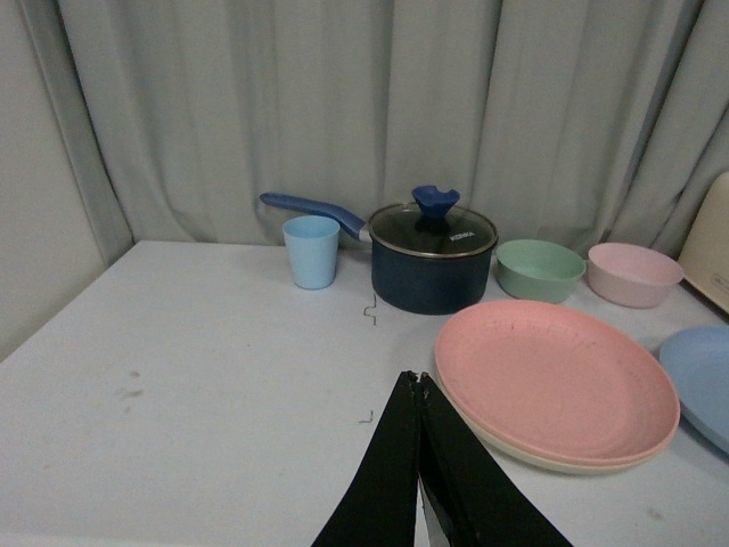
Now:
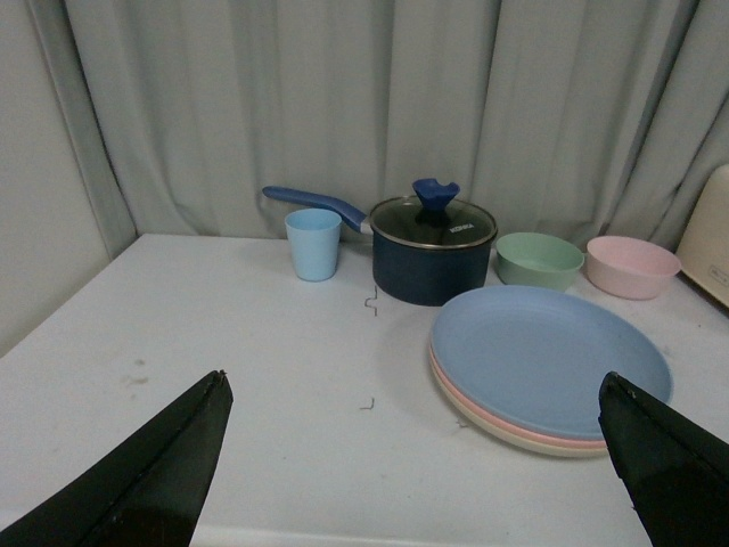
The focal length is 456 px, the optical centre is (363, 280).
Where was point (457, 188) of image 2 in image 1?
[457, 195]
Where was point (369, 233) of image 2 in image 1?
[368, 240]
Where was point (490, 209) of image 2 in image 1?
[490, 215]
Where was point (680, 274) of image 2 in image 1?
[683, 282]
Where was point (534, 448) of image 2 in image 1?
[538, 463]
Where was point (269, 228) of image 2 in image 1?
[267, 235]
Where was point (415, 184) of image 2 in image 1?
[414, 191]
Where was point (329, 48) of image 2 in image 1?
[328, 54]
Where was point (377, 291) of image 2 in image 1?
[376, 299]
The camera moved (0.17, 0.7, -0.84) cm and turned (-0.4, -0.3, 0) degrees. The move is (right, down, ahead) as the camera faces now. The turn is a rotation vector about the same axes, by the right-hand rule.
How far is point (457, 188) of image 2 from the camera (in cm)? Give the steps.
Same point in image 1: (457, 195)
Lens distortion: small
Corrected for the turn = (457, 195) rotated by (0.4, 0.3, 0) degrees = (460, 192)
Parallax in y = 192 - 188 = 4 px, too small to triangulate
Estimated depth ≈ 57.6 cm
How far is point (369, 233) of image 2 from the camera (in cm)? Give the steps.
Same point in image 1: (368, 240)
Lens distortion: small
Corrected for the turn = (368, 240) rotated by (0.4, 0.3, 0) degrees = (370, 237)
Parallax in y = 237 - 233 = 4 px, too small to triangulate
Estimated depth ≈ 62.2 cm
